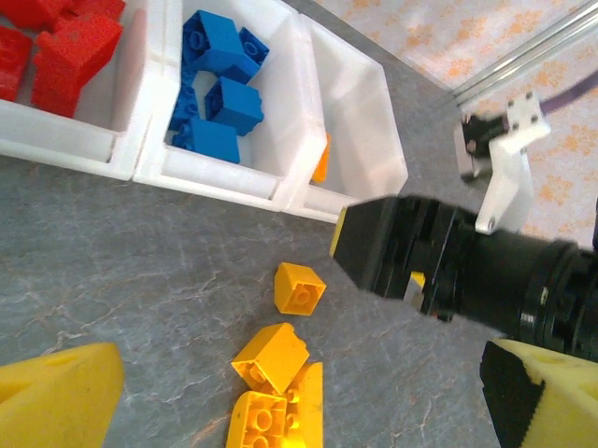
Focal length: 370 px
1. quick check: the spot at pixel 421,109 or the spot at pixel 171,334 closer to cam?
spot at pixel 171,334
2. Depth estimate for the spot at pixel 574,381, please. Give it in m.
0.068
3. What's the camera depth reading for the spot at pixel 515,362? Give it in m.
0.079
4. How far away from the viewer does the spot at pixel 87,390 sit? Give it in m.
0.081
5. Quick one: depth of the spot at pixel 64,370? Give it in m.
0.076
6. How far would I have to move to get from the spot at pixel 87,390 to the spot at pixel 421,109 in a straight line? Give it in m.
0.663
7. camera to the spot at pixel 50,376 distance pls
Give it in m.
0.073
